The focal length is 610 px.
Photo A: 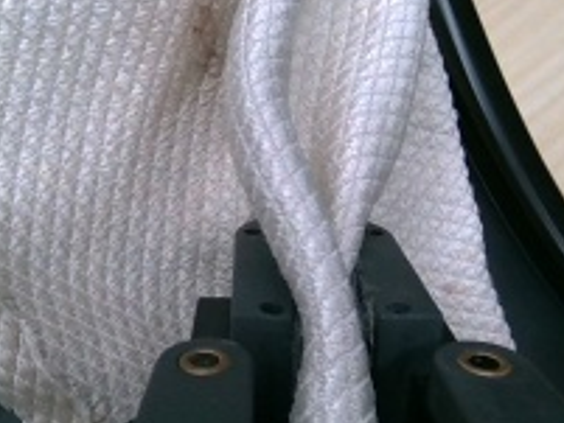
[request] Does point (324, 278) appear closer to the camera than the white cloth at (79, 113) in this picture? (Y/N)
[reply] Y
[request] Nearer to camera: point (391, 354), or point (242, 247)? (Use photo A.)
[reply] point (391, 354)
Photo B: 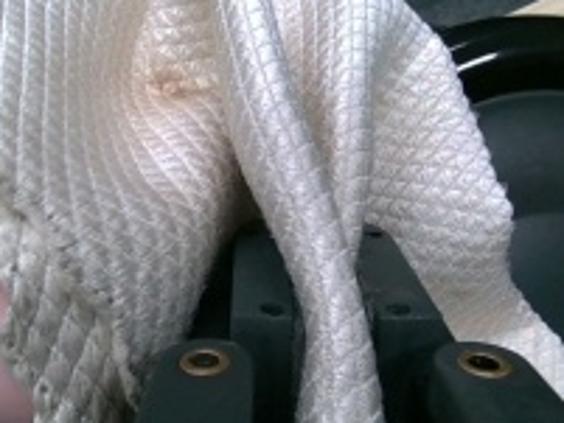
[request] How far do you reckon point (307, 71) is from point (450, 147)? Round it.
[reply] 4 centimeters
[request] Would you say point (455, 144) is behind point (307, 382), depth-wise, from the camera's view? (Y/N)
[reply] Y
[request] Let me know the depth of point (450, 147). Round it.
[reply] 12 centimeters
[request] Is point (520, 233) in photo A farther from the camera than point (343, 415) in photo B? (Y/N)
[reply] Y
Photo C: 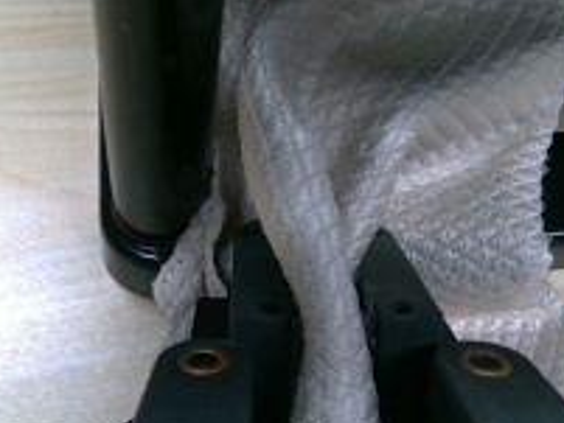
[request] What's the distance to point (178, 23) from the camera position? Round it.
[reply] 8 centimeters
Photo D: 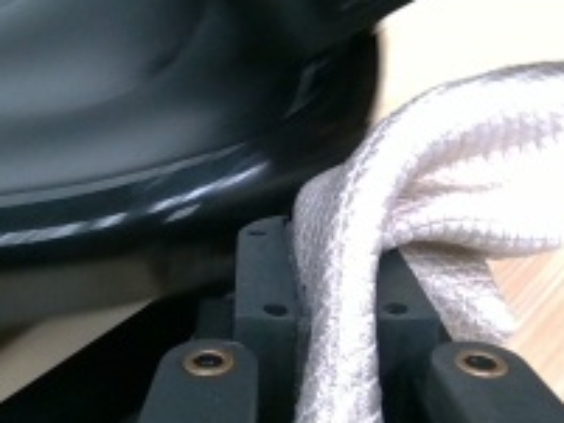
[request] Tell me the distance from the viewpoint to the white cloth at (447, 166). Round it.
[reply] 10 centimeters
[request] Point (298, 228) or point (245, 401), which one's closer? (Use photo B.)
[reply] point (245, 401)
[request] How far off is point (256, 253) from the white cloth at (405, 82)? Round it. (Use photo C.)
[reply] 4 centimeters
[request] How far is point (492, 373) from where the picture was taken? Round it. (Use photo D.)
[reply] 7 centimeters
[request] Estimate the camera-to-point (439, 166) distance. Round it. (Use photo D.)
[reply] 10 centimeters
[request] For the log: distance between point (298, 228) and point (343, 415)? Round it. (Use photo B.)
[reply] 3 centimeters
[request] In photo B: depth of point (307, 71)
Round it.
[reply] 10 centimeters
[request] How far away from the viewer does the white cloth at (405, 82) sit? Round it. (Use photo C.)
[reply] 10 centimeters
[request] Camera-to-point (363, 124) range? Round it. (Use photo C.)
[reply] 10 centimeters
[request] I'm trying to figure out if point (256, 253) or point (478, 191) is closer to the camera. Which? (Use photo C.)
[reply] point (256, 253)
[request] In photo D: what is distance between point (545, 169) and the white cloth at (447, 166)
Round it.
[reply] 2 centimeters
